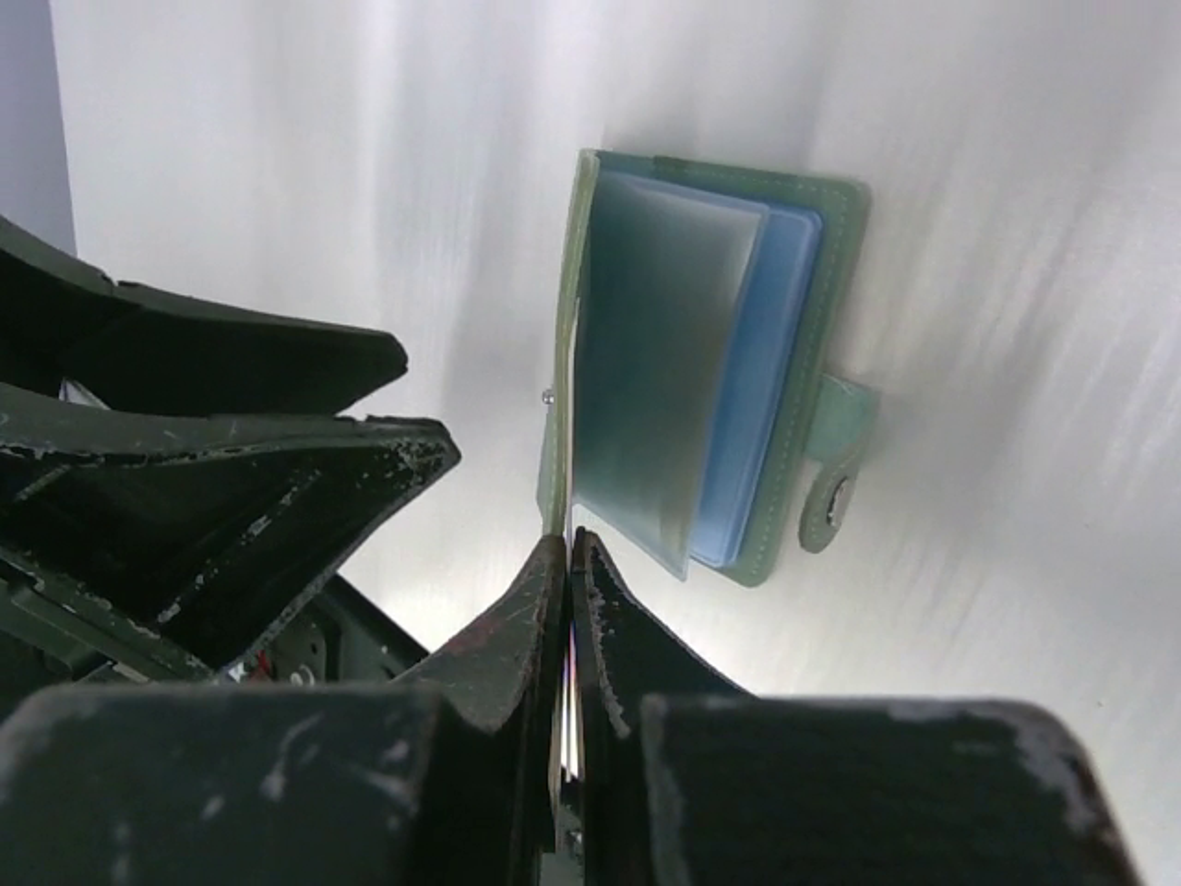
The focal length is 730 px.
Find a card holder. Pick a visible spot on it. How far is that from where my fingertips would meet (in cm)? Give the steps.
Where the fingertips would meet: pixel (572, 547), depth ~ 14.9 cm
Card holder: pixel (707, 272), depth ~ 16.5 cm
Forward = object depth - fingertip depth = 16.5 - 14.9 = 1.6 cm
Right of the fingertips ~ 3.0 cm
Down from the fingertips ~ -6.0 cm
Distance = sqrt(forward**2 + right**2 + down**2) = sqrt(1.6**2 + 3.0**2 + (-6.0)**2) = 6.9 cm
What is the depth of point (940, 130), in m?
0.15
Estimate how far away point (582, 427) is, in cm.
18.8
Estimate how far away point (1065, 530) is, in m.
0.15
